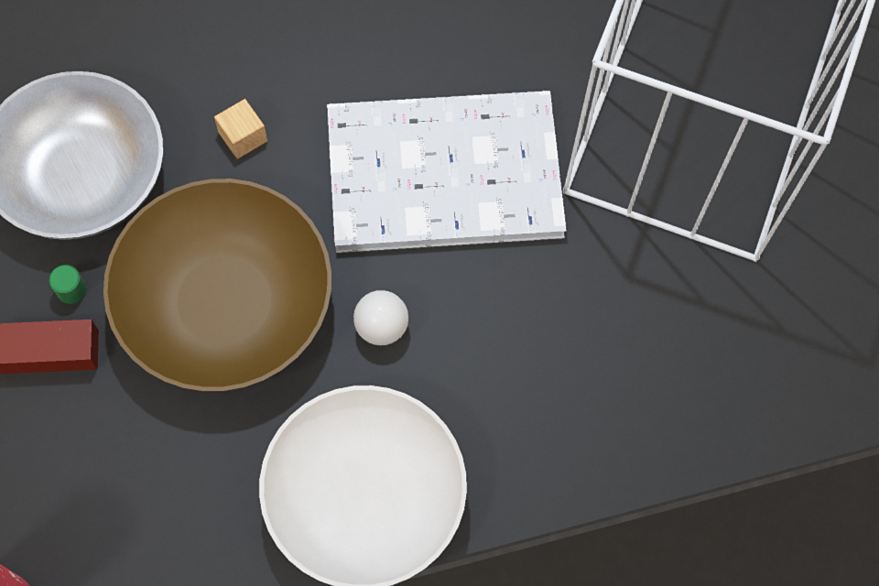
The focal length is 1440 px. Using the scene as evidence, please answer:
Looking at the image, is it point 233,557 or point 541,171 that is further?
point 541,171

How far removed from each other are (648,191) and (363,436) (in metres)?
0.291

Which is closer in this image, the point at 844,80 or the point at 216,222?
the point at 844,80

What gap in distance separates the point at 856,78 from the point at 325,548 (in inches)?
21.93

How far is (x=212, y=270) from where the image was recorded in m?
1.077

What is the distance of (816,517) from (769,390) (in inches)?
28.80

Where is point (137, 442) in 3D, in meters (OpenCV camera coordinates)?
(-0.216, 0.107, 1.034)

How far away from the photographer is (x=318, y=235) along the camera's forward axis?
1.047 metres

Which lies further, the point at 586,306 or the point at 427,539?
the point at 586,306

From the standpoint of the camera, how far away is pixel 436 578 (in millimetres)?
1696

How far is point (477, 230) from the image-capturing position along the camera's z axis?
1.080m

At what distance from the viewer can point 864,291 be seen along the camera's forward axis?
108.3 cm

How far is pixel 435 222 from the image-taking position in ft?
3.549

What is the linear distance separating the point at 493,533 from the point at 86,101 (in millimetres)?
453

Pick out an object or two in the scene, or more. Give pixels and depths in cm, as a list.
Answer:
- cylinder [68, 284]: 104.8 cm

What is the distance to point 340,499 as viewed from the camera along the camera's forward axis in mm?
1018

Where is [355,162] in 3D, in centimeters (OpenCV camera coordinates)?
(-6.4, -9.9, 109.8)

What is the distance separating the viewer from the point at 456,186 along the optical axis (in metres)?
1.092
